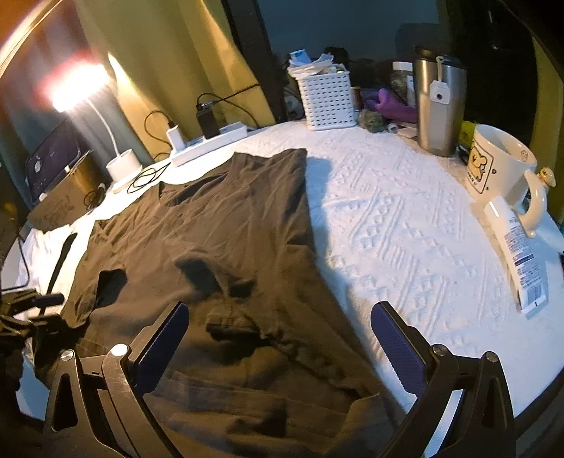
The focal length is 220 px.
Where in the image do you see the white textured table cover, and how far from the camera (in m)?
(405,229), 0.188 m

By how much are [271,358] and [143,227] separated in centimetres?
28.4

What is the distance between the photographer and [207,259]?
7.27 inches

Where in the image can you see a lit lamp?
(81, 85)

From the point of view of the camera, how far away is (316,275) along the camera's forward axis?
164 mm

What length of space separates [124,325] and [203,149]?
39.0 centimetres

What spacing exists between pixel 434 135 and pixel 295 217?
0.241 meters

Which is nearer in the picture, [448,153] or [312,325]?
[312,325]

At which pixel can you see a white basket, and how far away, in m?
[328,99], 0.329 m

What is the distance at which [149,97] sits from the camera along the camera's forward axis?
343 mm

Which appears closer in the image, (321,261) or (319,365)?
(319,365)

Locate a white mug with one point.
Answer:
(501, 166)

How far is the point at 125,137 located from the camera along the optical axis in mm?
422

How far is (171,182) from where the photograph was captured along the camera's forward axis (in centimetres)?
38.8

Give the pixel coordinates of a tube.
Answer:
(518,254)

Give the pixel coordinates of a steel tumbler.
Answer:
(441, 106)

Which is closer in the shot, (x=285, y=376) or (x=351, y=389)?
(x=351, y=389)

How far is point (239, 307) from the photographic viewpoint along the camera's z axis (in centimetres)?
16.1

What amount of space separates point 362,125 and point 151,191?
42.3cm

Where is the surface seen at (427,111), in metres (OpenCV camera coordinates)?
(0.202, -0.180, 0.206)

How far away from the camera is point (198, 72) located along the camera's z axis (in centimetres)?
35.6

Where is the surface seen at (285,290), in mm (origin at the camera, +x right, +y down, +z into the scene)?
(4, 37, 161)

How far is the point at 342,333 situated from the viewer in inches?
5.23
